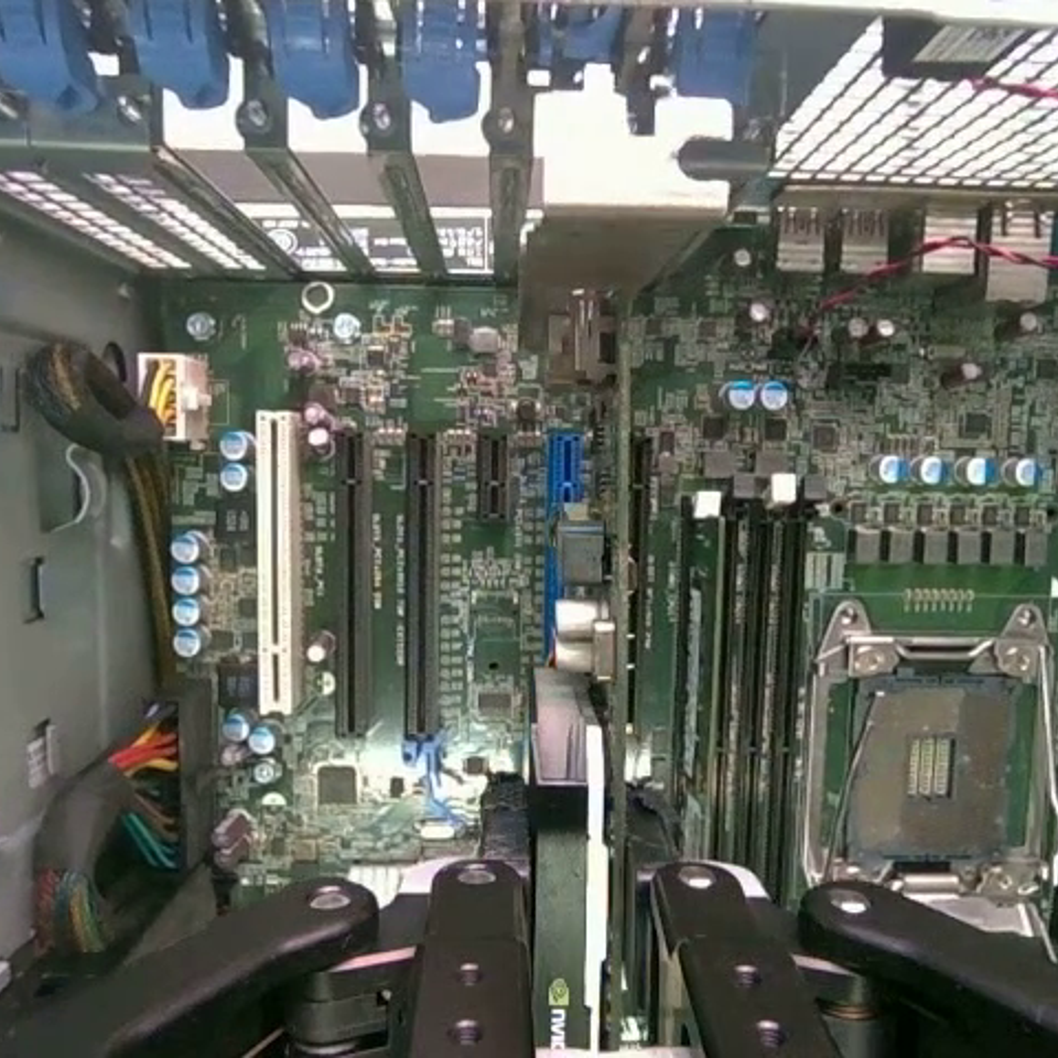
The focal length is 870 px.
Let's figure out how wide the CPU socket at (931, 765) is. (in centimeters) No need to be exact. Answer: 8
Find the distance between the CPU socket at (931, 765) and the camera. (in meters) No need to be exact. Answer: 0.27
